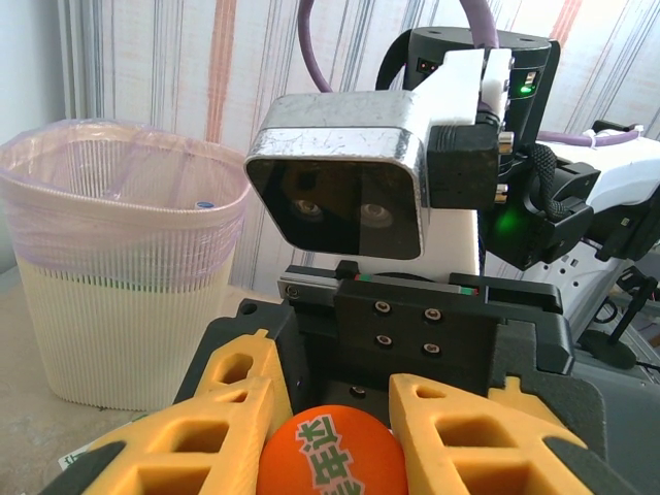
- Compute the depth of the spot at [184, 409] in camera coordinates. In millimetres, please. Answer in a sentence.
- In camera coordinates, the spot at [184, 409] has a depth of 74 millimetres.
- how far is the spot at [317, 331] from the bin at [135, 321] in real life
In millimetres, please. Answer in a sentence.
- The spot at [317, 331] lies at a distance from the bin at [135, 321] of about 358 millimetres.
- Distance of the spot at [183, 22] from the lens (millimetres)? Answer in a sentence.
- The spot at [183, 22] appears at a camera distance of 673 millimetres.
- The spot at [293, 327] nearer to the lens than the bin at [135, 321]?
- Yes.
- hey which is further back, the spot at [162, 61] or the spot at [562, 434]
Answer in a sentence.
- Comparing the spot at [162, 61] with the spot at [562, 434], the object at greater depth is the spot at [162, 61].
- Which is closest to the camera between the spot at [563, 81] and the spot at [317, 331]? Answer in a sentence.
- Of the spot at [563, 81] and the spot at [317, 331], nearest the camera position is the spot at [317, 331].
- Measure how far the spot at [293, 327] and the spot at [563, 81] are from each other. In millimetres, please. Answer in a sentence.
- The distance from the spot at [293, 327] to the spot at [563, 81] is 711 millimetres.
